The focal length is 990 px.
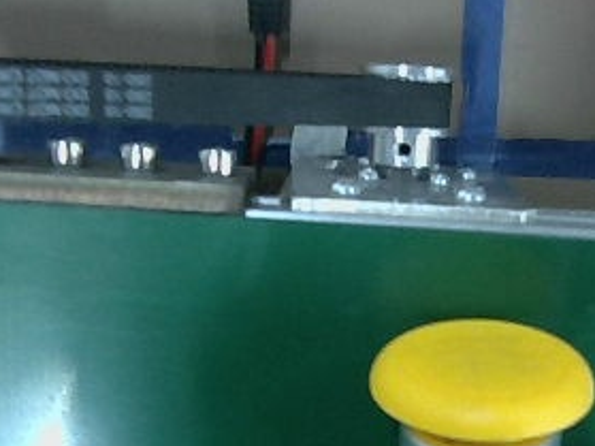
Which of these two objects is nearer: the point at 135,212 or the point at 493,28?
the point at 135,212

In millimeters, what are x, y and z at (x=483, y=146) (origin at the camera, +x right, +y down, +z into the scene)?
(48, -20, 253)

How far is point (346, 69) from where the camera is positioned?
0.251 meters

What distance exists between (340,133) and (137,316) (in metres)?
0.058

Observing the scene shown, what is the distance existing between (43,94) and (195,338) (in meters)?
0.054

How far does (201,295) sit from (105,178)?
0.092ft

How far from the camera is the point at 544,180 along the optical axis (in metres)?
0.254

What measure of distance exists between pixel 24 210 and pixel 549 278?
10.0 cm

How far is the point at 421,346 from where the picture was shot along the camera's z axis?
18.6cm

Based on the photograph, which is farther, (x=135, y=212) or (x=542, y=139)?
(x=542, y=139)

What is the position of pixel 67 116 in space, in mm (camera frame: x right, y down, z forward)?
(-44, -20, 194)

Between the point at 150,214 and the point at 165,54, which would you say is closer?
the point at 150,214

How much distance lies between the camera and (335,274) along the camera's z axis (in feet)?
0.618

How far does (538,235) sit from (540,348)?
0.85 inches

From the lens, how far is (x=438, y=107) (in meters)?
0.211

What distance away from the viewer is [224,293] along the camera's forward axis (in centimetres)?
19.0

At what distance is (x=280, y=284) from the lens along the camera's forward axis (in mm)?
189

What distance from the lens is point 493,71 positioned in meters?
0.249

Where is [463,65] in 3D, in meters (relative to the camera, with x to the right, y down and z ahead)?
(0.042, -0.040, 0.249)

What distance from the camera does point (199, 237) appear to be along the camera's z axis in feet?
0.618

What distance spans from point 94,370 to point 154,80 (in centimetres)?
5.8
